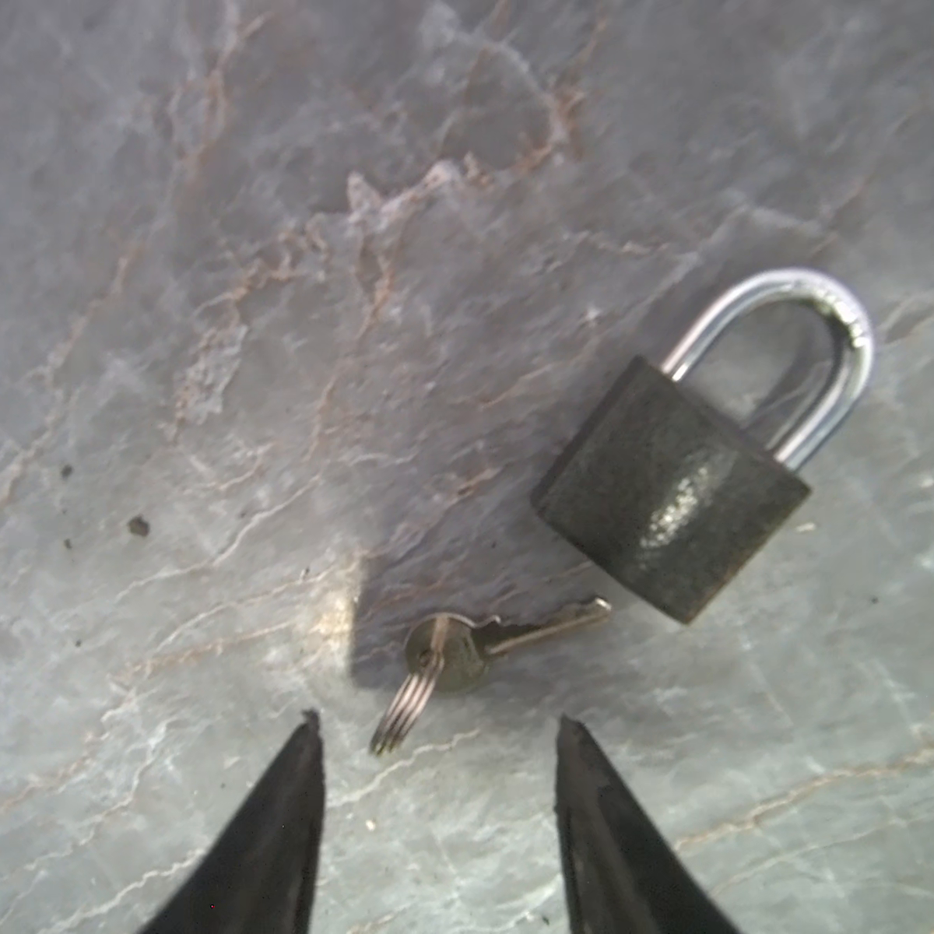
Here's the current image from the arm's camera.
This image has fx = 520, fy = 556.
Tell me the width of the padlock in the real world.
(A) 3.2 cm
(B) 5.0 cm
A
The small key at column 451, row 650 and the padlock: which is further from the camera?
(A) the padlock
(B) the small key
B
